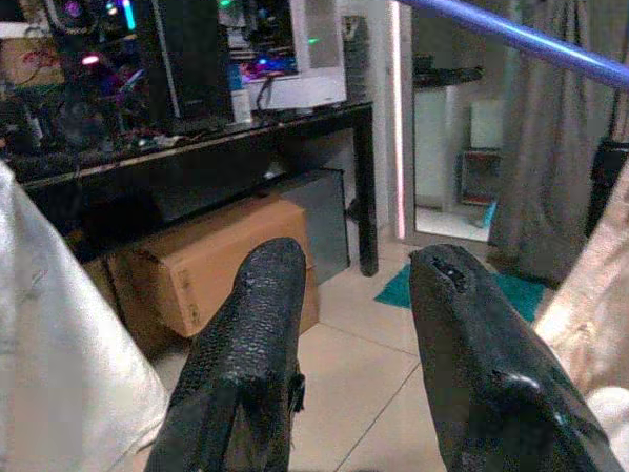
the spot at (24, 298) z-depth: 385 millimeters.
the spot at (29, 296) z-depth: 391 millimeters.
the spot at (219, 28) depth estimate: 985 millimeters.
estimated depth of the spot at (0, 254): 356 millimeters.
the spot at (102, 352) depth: 447 millimeters.
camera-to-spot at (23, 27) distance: 1128 millimeters.
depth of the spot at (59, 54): 1091 millimeters.
